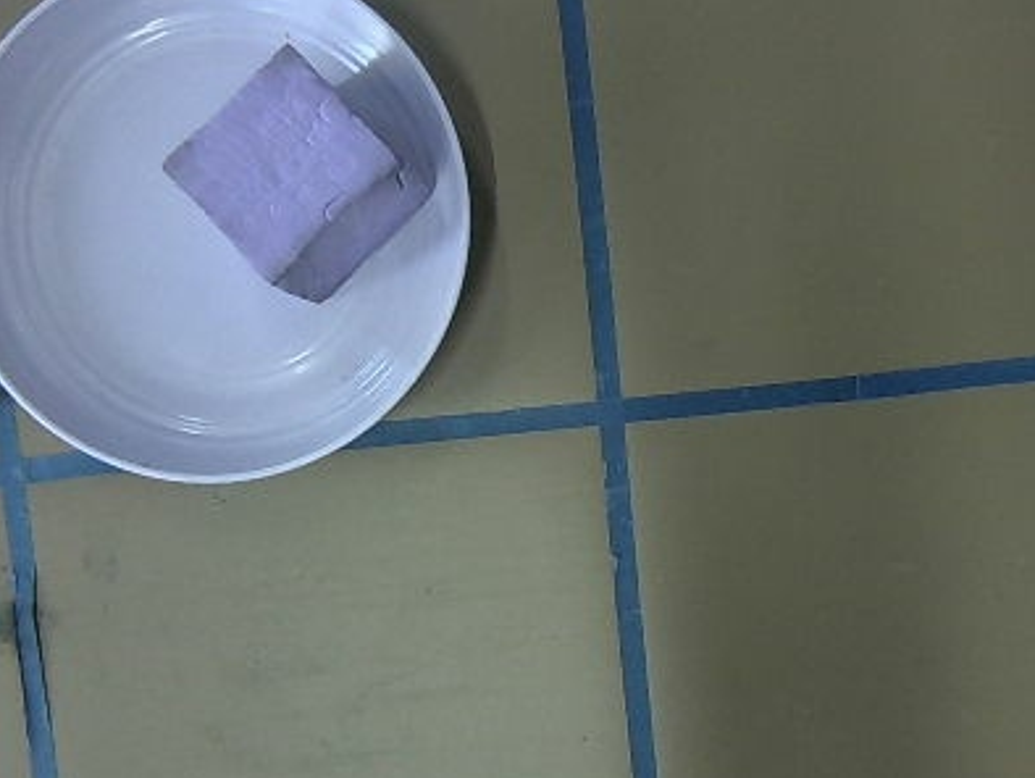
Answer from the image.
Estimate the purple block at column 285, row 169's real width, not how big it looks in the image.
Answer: 7.0 centimeters
